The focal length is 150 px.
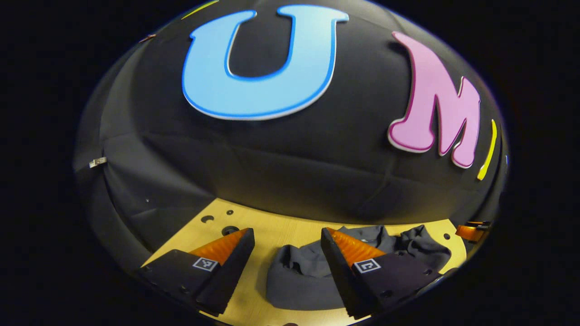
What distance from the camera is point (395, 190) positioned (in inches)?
10.70

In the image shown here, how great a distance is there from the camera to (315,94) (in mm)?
192

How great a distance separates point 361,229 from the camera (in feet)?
1.227

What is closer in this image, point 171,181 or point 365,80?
point 365,80

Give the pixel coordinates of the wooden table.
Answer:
(272, 228)

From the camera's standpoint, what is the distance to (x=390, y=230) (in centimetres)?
36.7

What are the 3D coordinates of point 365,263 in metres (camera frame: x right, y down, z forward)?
(0.046, 0.068, 0.060)

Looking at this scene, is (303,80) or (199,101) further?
(199,101)

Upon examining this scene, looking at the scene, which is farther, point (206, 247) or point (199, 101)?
point (199, 101)

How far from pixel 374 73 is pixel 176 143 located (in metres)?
0.477

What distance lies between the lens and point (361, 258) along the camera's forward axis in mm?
73

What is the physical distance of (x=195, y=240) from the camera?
0.286 metres

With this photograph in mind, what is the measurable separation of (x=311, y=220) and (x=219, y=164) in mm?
329

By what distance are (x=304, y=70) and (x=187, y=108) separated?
0.255 m

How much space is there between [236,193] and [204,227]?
0.163 m

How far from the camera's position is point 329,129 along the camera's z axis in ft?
0.740

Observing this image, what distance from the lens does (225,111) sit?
0.224 metres

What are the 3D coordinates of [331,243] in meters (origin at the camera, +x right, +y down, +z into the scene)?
(0.037, 0.077, 0.107)
